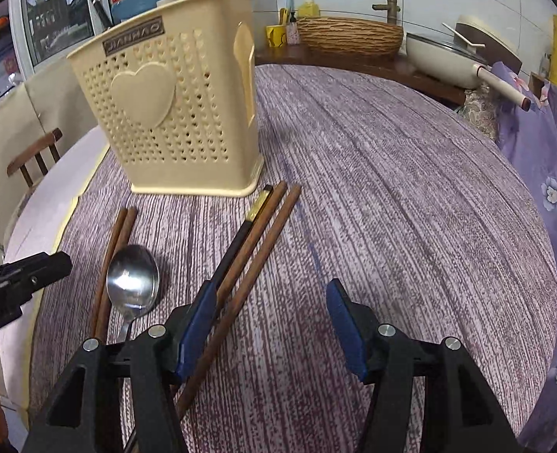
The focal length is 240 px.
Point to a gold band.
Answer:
(258,204)

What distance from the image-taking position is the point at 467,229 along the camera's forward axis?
15.9cm

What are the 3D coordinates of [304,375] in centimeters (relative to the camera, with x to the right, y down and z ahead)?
(1.4, 7.7, 10.7)

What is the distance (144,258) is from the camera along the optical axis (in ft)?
0.441

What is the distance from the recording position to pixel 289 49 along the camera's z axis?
0.727m

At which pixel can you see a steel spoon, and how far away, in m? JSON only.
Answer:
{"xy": [133, 278], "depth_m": 0.125}

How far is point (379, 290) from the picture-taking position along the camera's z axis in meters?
0.135

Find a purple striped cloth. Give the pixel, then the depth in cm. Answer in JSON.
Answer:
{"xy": [406, 204], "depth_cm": 18.0}

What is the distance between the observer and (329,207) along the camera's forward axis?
18.2 cm

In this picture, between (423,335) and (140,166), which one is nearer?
(423,335)

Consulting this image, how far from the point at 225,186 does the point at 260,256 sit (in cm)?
7.3

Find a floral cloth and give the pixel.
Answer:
(542, 165)

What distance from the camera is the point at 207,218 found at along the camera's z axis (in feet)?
0.592

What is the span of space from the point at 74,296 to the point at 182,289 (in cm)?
10.3

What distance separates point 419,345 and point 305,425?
0.227ft

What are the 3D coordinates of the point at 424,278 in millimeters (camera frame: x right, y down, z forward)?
(98, 35, 137)

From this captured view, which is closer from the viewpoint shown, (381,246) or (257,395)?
(257,395)

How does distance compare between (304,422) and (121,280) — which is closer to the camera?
(304,422)

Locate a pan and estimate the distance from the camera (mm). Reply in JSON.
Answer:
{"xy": [441, 60], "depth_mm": 417}

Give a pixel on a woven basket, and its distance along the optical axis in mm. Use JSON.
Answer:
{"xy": [347, 33], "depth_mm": 508}

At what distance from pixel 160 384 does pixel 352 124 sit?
30.7 centimetres

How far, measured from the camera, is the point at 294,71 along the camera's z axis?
18.03 inches

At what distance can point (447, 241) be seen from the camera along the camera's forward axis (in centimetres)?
15.3
